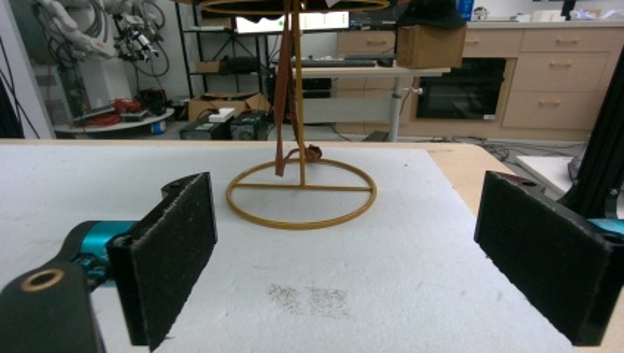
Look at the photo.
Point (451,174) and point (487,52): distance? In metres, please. 2.40 m.
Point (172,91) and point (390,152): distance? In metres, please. 3.36 m.
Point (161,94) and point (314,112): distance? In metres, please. 1.90 m.
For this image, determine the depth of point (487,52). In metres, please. 2.34 m.
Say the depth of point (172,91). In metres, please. 3.32 m.
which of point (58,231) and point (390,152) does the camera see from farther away Point (390,152).
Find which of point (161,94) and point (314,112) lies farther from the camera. Point (161,94).
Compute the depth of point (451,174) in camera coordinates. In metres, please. 0.42 m.
